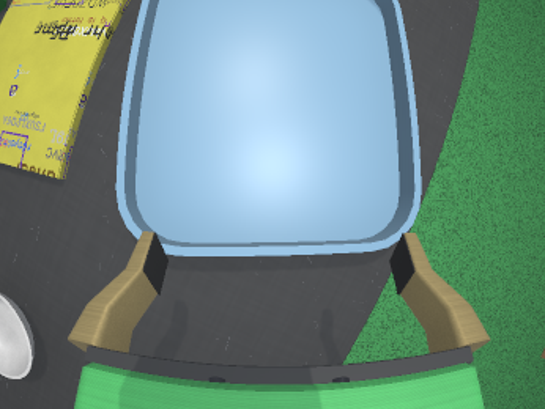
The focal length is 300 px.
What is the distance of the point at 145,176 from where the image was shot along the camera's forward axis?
204 mm

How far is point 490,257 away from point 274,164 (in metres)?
1.577

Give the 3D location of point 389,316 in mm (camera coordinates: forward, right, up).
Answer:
(1197, 511, -498)

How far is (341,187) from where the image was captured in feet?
0.725

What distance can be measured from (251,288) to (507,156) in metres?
1.732

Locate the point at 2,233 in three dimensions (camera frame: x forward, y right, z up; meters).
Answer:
(0.190, -0.237, -0.026)

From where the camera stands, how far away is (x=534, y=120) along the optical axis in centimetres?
134.3

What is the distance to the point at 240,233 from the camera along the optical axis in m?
0.212

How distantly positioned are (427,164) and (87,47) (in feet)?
0.991

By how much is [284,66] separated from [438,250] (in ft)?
4.266

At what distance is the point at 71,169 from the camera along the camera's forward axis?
0.656 ft

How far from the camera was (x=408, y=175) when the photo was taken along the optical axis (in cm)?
21.2

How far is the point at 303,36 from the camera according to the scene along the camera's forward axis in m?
0.220

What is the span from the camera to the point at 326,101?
0.724 ft
